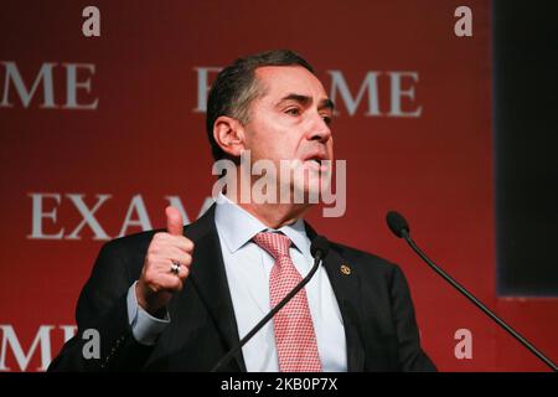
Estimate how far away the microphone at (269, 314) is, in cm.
478.6
